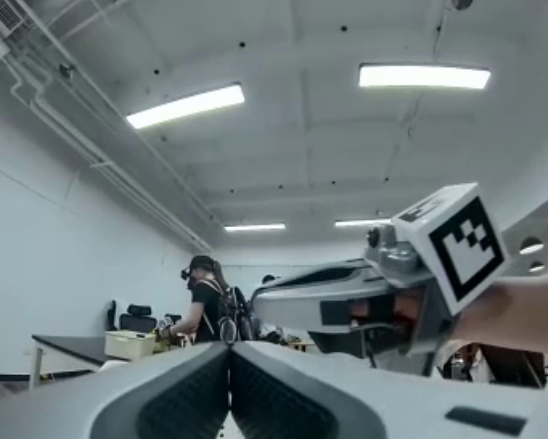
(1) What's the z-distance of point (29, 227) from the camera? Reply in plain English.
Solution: Point (29, 227) appears at a camera distance of 181.1 cm.
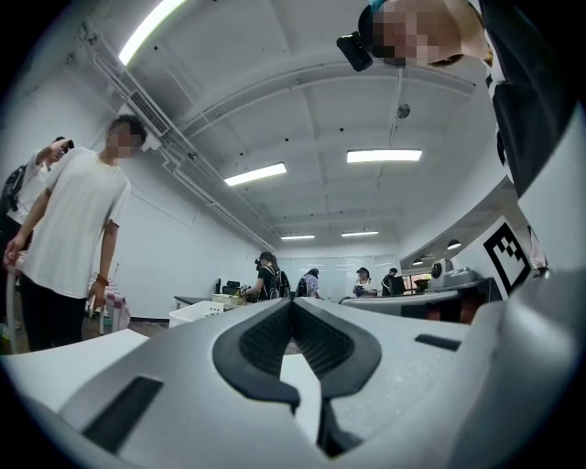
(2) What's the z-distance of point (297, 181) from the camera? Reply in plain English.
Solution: Point (297, 181) appears at a camera distance of 342.8 cm.
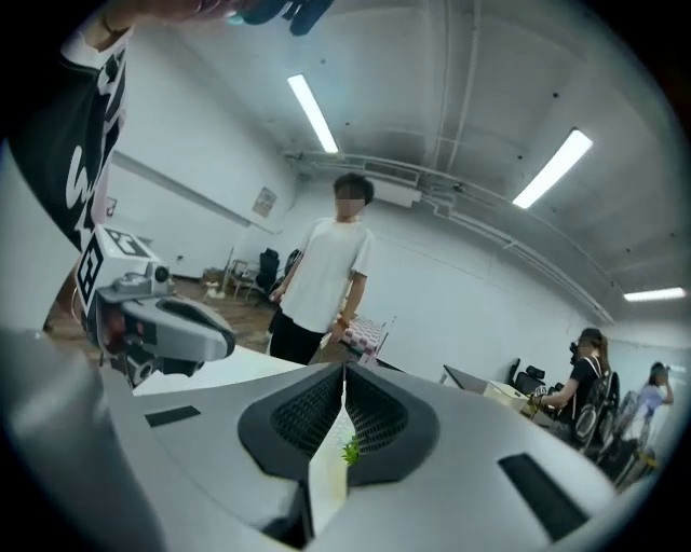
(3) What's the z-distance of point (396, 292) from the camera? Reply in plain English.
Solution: Point (396, 292) appears at a camera distance of 270.5 cm.
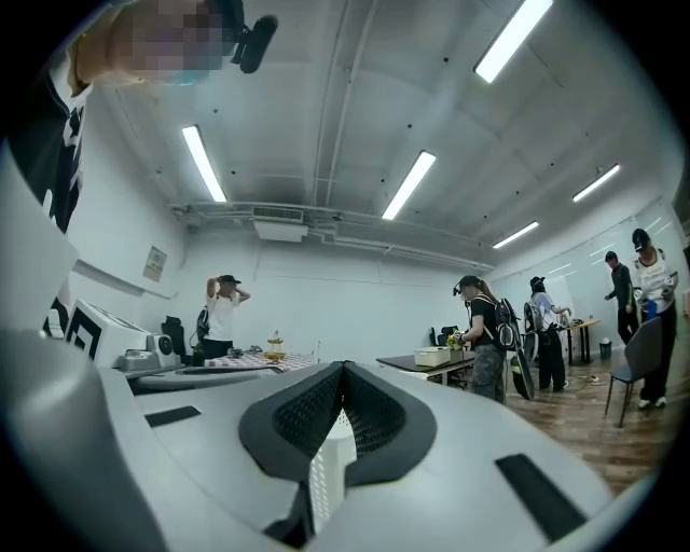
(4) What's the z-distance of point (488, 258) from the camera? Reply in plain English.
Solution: Point (488, 258) appears at a camera distance of 406.9 cm.
